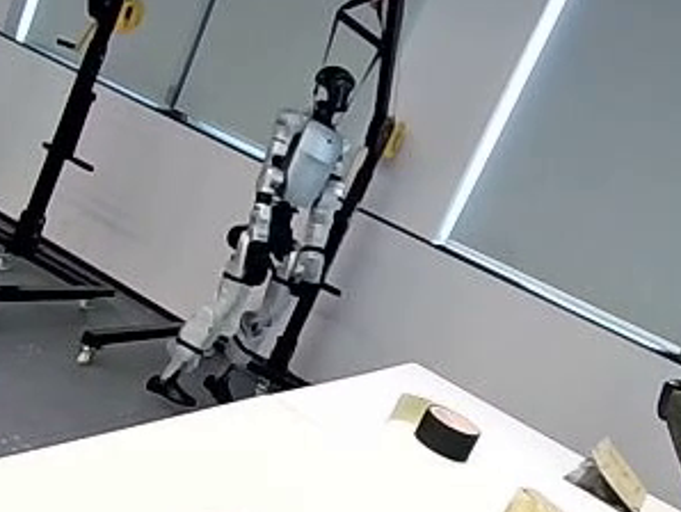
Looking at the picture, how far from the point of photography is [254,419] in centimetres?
83.9

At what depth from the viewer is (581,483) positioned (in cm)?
114.4

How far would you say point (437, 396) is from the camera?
1318mm

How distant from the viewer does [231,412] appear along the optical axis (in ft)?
2.728
